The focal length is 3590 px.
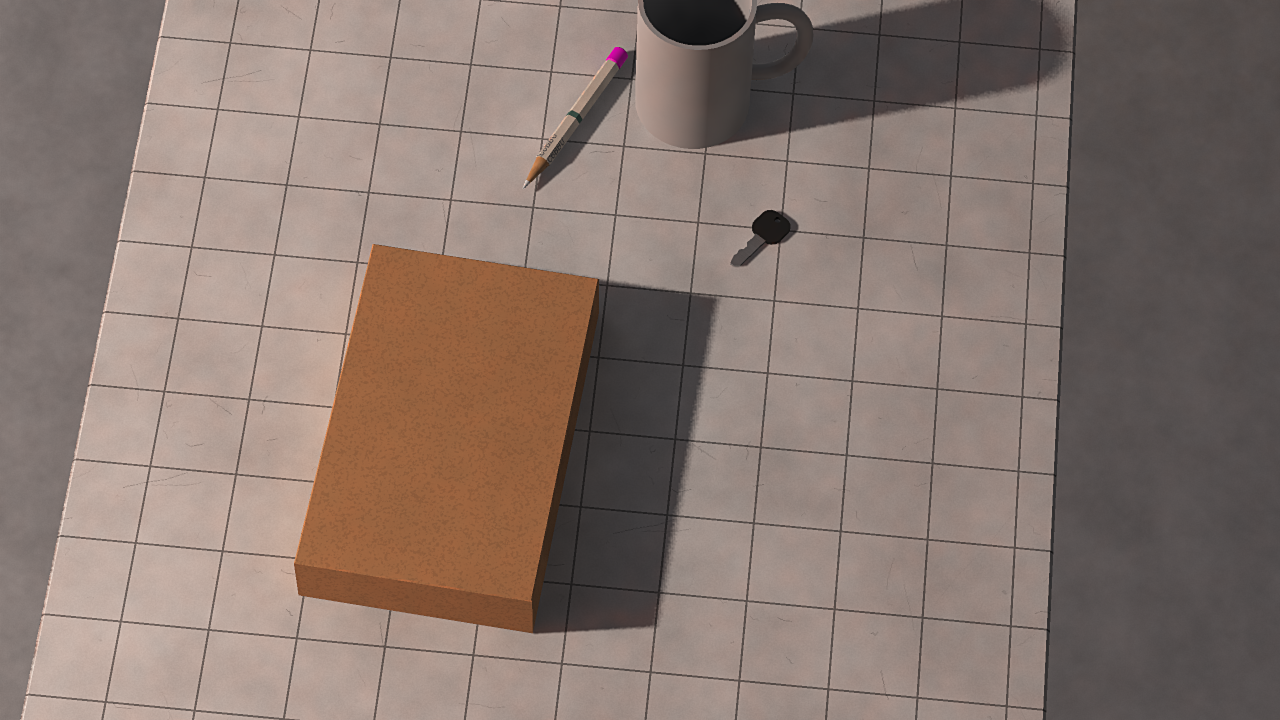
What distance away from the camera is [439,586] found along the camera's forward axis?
1985 millimetres

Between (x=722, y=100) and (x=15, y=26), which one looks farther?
(x=15, y=26)

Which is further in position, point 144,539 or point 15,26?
point 15,26

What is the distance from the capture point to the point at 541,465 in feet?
6.640

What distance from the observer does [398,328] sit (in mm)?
2068

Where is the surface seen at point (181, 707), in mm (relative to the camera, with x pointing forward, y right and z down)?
(1990, -254, 193)

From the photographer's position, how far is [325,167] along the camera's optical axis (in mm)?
2172

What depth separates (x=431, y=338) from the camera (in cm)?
206.5

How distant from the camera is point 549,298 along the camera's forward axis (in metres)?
2.079

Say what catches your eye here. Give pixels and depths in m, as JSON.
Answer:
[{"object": "key", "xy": [763, 235], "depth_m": 2.149}, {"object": "box", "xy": [449, 439], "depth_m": 2.031}]

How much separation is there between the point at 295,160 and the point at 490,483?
10.87 inches

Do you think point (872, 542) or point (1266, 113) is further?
point (1266, 113)

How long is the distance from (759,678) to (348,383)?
28.9 cm

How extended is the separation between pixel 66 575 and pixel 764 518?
398 millimetres

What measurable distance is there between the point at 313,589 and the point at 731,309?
1.006 ft

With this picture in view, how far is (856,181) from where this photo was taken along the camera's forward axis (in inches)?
85.55

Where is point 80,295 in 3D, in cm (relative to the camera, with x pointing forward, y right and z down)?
(299.7, -46.8, -5.4)

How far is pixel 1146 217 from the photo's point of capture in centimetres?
305.3
